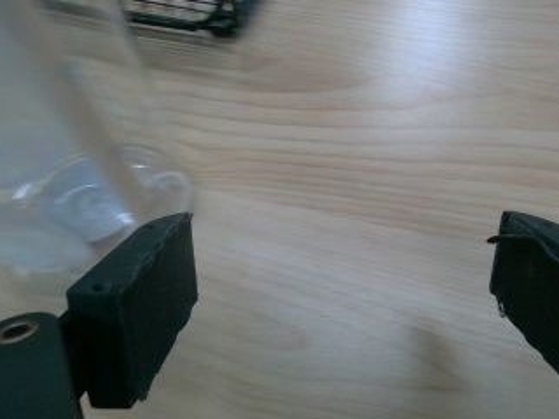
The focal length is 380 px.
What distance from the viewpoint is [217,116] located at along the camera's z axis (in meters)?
0.176

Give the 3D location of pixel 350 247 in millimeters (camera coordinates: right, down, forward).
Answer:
(26, 14, 135)

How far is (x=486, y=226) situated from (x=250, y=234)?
0.088 meters

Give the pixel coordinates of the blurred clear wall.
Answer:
(39, 164)

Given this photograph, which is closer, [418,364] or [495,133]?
[418,364]

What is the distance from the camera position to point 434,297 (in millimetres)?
123

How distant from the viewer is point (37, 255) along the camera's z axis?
11.7cm

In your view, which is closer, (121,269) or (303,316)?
(121,269)

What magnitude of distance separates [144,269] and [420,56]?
180mm

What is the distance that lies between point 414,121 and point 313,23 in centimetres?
9.0

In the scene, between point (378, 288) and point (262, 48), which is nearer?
point (378, 288)

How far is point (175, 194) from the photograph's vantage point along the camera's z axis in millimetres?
150

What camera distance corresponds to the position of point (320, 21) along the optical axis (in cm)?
21.4

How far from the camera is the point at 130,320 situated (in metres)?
0.066

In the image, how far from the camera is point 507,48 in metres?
0.192

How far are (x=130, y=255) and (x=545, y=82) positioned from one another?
0.664 feet

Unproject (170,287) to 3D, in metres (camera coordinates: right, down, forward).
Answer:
(-0.023, 0.016, 0.082)

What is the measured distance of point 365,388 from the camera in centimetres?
10.9
